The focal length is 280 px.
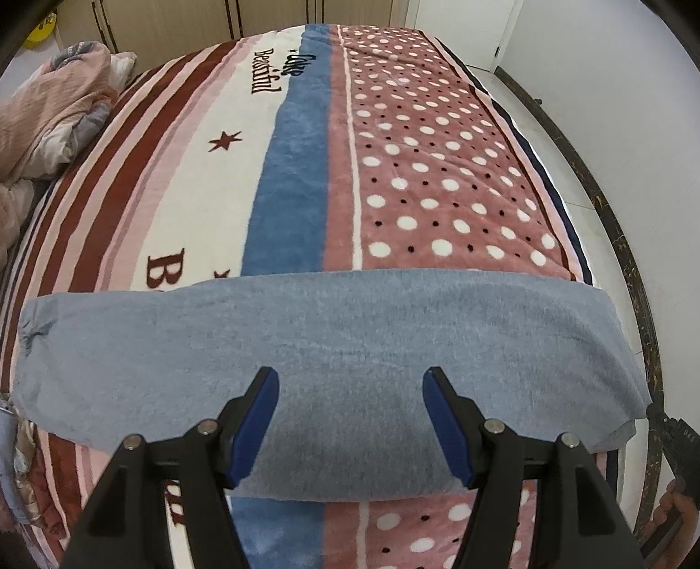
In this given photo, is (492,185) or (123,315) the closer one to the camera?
(123,315)

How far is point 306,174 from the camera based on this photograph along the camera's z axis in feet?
0.975

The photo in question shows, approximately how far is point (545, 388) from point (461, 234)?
17.3 cm

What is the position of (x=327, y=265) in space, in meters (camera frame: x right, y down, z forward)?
(-0.020, -0.017, 0.251)

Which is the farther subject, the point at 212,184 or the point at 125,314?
the point at 212,184

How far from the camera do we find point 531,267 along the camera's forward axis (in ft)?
0.827

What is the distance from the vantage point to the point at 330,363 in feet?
0.672

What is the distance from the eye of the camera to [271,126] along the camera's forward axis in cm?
34.1

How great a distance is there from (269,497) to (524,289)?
0.285 meters

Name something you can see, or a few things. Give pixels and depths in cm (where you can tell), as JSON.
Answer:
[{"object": "crumpled pink quilt", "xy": [44, 125]}, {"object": "grey-blue pants", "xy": [334, 353], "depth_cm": 20.9}]

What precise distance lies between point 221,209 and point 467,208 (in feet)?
0.893

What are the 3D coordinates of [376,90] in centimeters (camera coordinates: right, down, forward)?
(4.4, -33.3, 39.0)

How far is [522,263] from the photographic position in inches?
9.98

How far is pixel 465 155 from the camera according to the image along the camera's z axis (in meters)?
0.322

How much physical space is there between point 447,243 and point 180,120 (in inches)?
19.24

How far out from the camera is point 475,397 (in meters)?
0.192

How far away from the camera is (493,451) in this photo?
0.062m

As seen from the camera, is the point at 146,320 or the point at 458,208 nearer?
the point at 146,320
